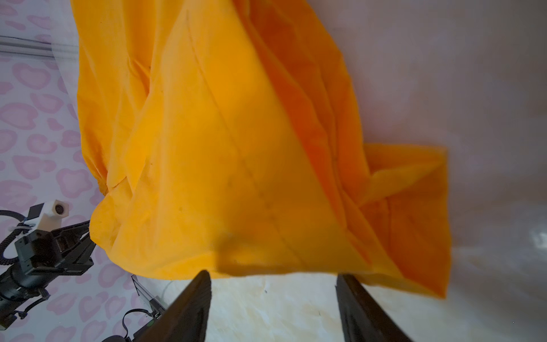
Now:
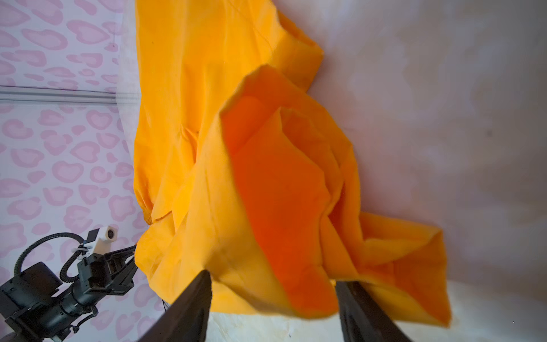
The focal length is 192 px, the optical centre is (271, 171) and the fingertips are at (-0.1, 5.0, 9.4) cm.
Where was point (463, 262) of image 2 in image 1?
[465, 181]
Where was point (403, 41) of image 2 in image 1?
out of view
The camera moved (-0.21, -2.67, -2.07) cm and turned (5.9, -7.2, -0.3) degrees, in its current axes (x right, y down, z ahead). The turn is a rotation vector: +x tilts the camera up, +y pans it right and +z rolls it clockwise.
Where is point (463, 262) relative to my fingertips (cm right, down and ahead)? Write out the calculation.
In image 1: (465, 181)
Lens distortion: small, but non-square pixels can throw off triangulation
Depth by eye ≈ 8.2 cm
Right of the camera ≈ 8.2 cm
Down from the camera ≈ 3.7 cm
Offset = (right, down, depth) - fingertips = (8.2, 3.7, 8.2) - (-0.1, 5.0, 9.4) = (8.3, -1.3, -1.2) cm
Between the fingers? no
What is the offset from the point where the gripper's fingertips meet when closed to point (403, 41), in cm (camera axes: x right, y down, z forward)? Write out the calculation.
In image 1: out of view, so can't triangulate
Depth by eye ≈ 8.2 cm
Right of the camera ≈ 5.6 cm
Down from the camera ≈ -5.2 cm
Offset = (right, down, depth) - fingertips = (5.6, -5.2, 8.2) - (-0.1, 5.0, 9.4) = (5.7, -10.2, -1.2) cm
Between the fingers? no
